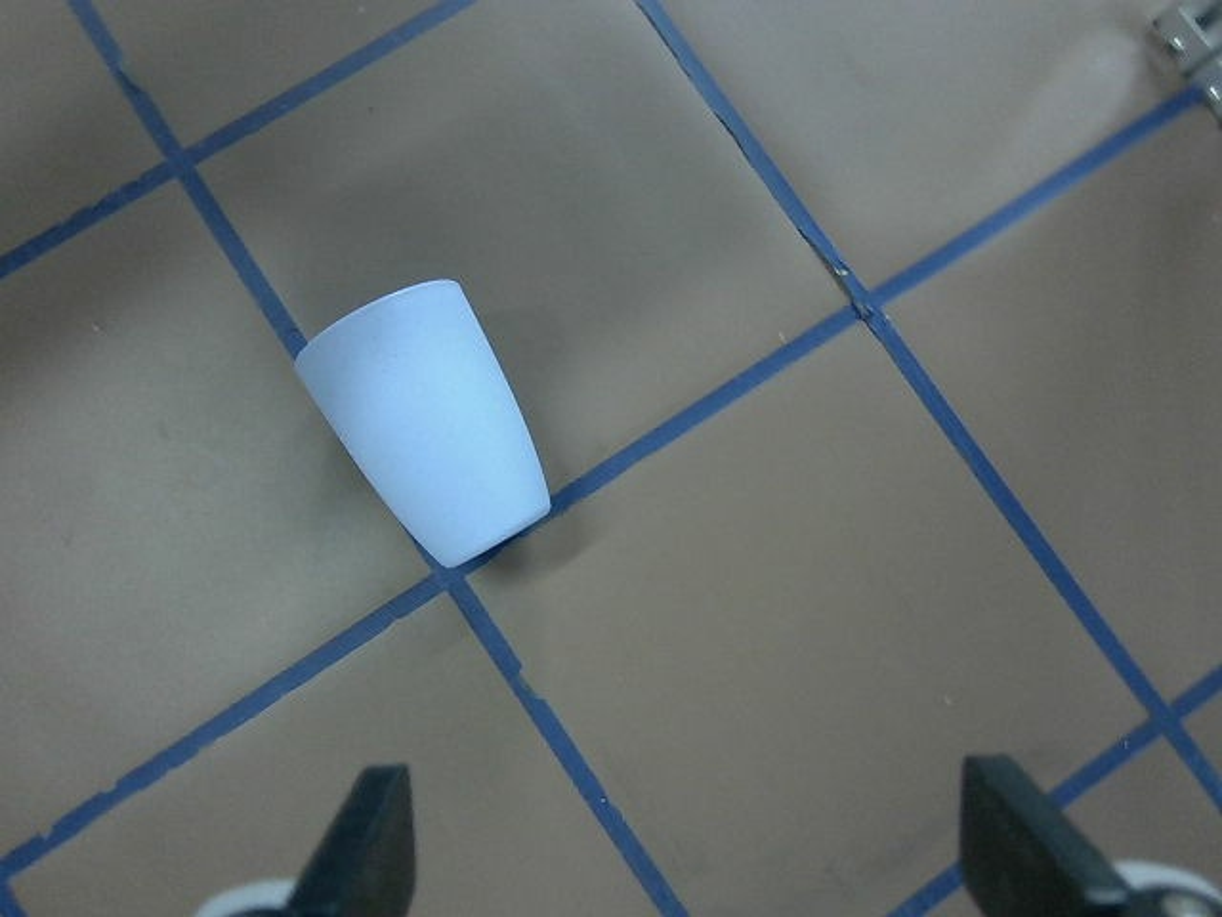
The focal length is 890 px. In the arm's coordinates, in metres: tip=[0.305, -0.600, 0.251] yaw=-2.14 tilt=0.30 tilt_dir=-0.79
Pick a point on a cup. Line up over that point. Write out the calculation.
Cup: pixel (405, 381)
Going straight down, the gripper lands at: (612, 689)
Error right in the image ~ -0.083 m
Error up in the image ~ 0.125 m
Image right, in the arm's axes = (cos(yaw), sin(yaw)) = (cos(-2.14), sin(-2.14)) = (-0.539, -0.842)
Image up, in the arm's axes = (-sin(yaw), cos(yaw)) = (0.842, -0.539)
Move = error right * image right + error up * image up = -0.083 * (-0.539, -0.842) + 0.125 * (0.842, -0.539) = (0.150, 0.003) m
Target = tip + move = (0.305, -0.600) + (0.150, 0.003) = (0.455, -0.597) m
Length of the move = sqrt(0.150**2 + 0.003**2) = 0.150 m
Lined up before the move (within 0.02 m)? 0.150 >= 0.02, so no
